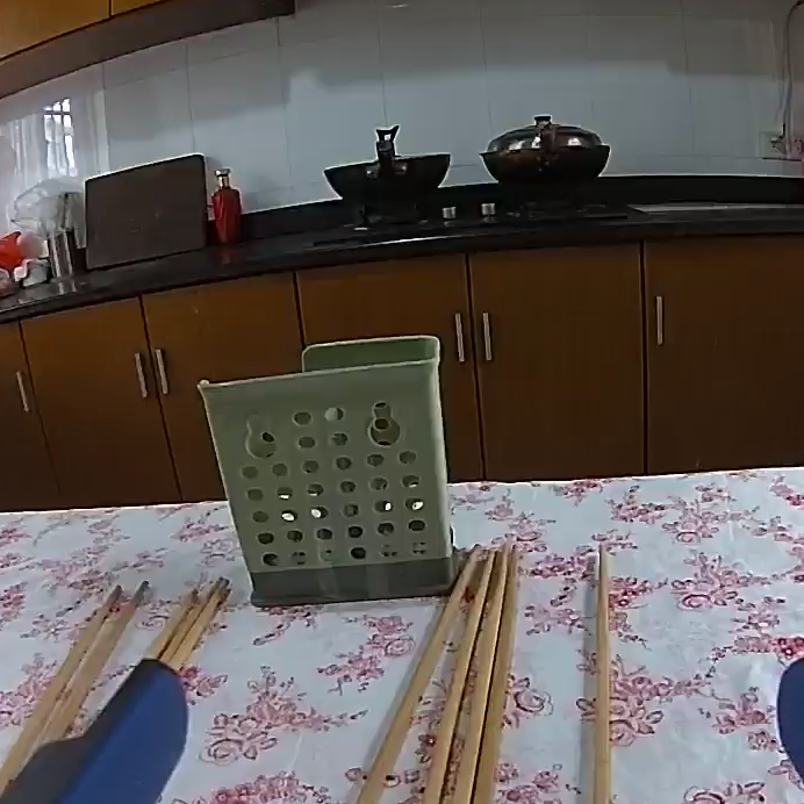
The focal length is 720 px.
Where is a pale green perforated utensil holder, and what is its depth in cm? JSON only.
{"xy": [329, 452], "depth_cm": 38.5}
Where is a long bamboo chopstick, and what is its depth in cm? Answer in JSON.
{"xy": [510, 589], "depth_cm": 41.6}
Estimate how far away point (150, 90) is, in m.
1.805
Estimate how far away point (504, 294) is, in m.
1.505
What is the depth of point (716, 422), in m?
1.621
